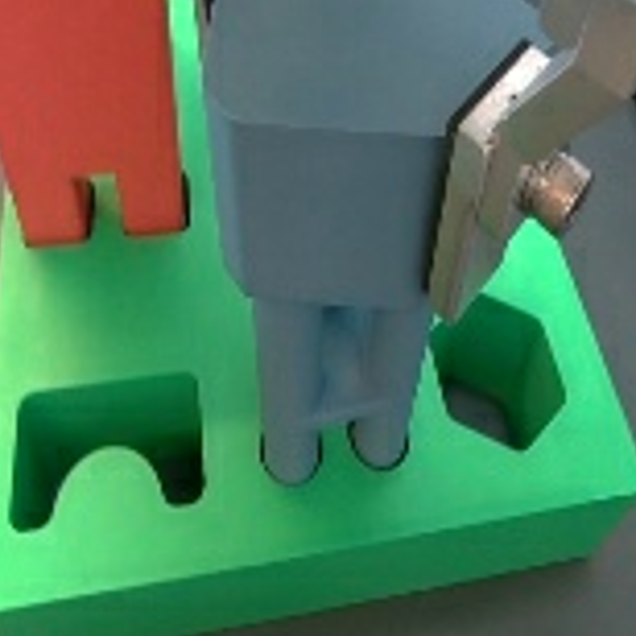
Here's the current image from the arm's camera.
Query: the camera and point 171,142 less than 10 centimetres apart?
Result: No.
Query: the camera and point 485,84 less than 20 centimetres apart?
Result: Yes.
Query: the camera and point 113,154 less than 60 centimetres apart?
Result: Yes.
